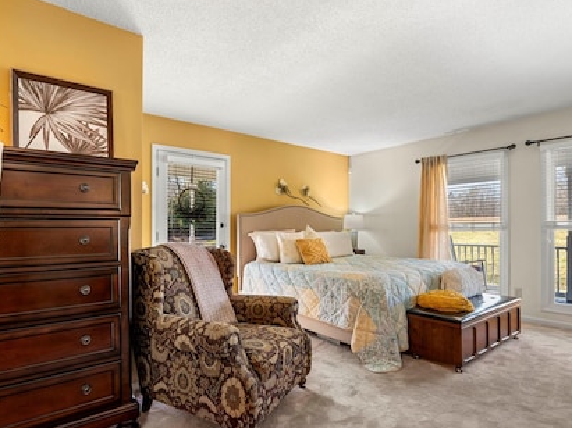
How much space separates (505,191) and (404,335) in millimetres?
2681

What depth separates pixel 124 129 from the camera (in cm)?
232

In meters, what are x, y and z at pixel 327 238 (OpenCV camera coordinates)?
(0.59, 0.37, 4.90)

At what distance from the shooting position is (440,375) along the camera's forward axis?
102 inches

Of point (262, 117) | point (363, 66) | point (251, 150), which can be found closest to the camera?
point (363, 66)

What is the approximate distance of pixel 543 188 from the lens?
4.14 m

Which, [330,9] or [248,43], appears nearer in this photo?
[330,9]

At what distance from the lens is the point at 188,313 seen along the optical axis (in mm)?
2120

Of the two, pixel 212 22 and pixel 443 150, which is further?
pixel 443 150

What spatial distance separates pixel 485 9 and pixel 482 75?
107 centimetres

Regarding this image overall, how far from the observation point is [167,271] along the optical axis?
2.13 m

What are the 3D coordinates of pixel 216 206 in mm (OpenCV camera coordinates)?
(-958, -94, 4508)

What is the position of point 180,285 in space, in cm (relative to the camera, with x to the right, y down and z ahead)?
(-71, 48, 217)

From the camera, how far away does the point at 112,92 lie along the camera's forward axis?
7.46 ft

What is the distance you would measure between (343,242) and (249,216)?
147 centimetres

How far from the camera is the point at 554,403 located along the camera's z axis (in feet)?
7.15

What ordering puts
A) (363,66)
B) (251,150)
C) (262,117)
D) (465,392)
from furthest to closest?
(251,150) → (262,117) → (363,66) → (465,392)

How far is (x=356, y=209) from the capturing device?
20.3ft

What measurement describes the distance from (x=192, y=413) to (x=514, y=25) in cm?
315

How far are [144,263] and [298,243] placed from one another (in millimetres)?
2400

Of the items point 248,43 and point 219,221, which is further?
point 219,221

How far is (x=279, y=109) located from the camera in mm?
3877

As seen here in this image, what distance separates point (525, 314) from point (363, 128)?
311 centimetres
